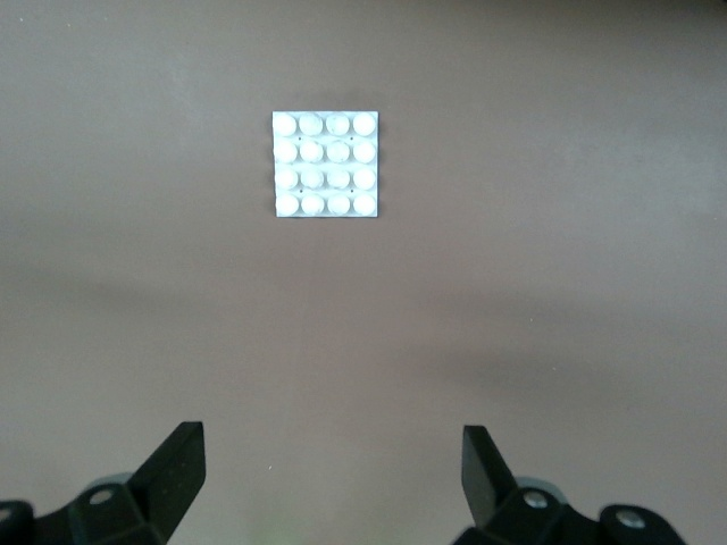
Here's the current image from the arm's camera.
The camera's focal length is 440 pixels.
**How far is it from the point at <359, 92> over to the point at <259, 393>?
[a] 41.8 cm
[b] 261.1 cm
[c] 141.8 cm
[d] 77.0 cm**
a

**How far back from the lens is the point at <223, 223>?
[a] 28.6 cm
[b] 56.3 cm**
b

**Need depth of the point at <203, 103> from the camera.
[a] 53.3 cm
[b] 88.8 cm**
a

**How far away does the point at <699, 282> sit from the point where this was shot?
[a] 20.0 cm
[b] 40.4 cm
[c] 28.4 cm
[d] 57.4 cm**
d

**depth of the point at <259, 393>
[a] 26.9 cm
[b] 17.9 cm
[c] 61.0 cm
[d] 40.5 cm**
c

